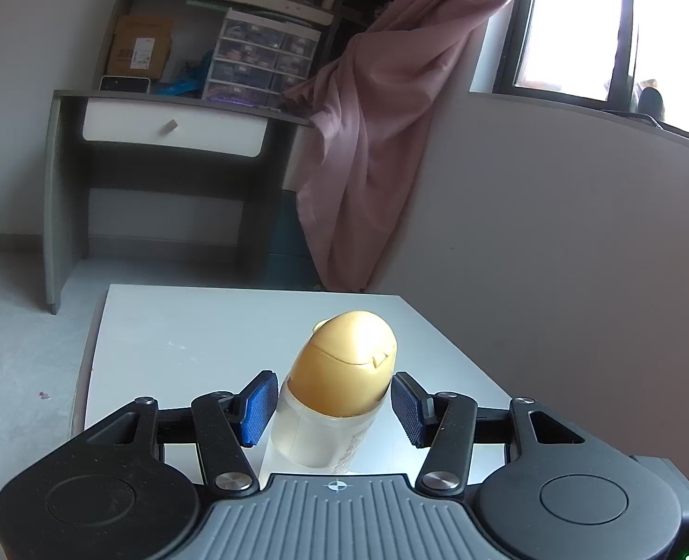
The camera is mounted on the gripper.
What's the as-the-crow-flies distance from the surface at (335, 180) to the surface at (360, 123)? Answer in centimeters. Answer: 21.3 cm
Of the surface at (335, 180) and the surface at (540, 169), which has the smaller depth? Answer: the surface at (540, 169)
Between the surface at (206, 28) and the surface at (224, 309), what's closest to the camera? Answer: the surface at (224, 309)
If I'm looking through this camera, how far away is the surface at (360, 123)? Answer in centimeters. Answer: 107.2 cm
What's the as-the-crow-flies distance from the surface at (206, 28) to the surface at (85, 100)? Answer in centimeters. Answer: 65.0 cm
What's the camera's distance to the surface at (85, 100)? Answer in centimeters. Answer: 71.0 cm
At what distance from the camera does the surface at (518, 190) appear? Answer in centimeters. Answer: 79.9 cm
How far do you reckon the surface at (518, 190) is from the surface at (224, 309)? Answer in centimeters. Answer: 76.4 cm
